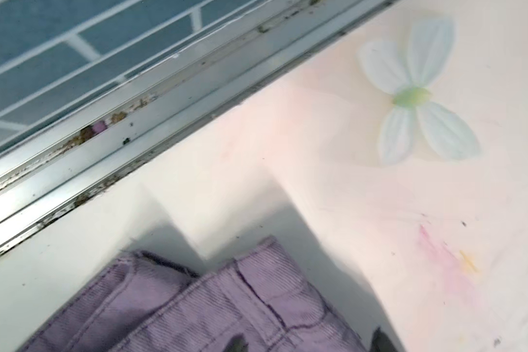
Fingertips: closer than 30 centimetres to the trousers near (180, 325)? (yes/no)
Answer:
Yes.
